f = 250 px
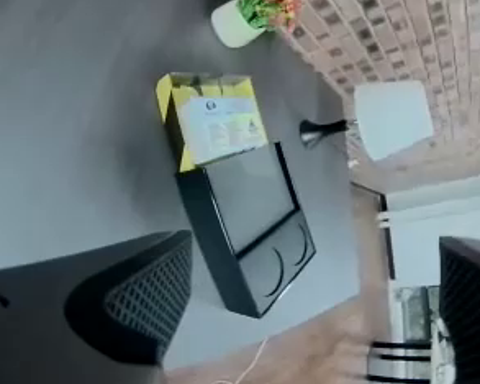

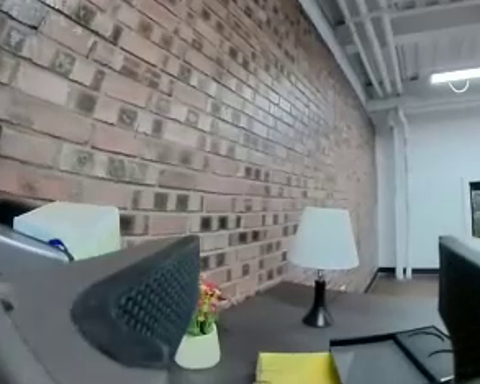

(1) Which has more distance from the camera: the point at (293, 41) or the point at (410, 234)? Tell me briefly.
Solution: I think the point at (410, 234).
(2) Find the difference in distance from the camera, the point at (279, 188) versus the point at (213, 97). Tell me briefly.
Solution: The point at (279, 188) is 0.358 m farther back.
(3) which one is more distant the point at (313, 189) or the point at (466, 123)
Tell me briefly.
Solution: The point at (466, 123), I'd say.
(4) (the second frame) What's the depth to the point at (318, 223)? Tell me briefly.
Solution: 0.724 m.
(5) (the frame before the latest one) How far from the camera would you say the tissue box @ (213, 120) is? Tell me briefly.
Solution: About 0.357 m.
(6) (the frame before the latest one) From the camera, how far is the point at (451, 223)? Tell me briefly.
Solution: I'd say 2.563 m.
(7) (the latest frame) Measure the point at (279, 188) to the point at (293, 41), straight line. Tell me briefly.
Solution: Straight line: 0.829 m.
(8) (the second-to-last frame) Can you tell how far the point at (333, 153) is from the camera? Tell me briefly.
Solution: It's about 0.828 m away.
